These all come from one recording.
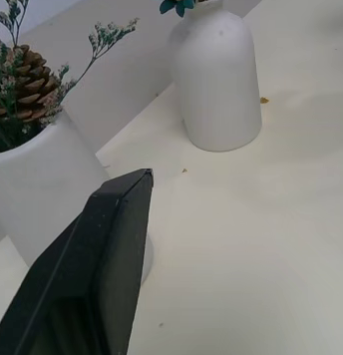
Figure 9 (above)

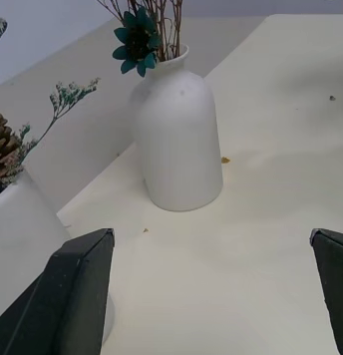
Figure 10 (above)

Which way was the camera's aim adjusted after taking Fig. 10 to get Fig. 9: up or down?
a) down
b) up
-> a
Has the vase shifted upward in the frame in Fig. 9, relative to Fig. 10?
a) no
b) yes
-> b
